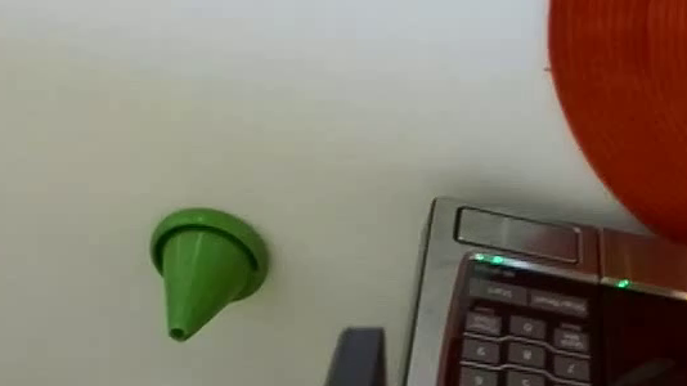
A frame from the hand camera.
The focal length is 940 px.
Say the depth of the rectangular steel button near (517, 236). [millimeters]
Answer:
471 mm
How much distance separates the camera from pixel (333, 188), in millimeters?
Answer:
536 mm
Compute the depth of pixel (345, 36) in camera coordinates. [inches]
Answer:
18.6 in
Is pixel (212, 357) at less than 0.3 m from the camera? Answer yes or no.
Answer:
No
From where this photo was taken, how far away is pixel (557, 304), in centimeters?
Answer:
43.9 cm
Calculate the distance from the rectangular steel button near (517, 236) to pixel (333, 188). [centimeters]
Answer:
11.6 cm
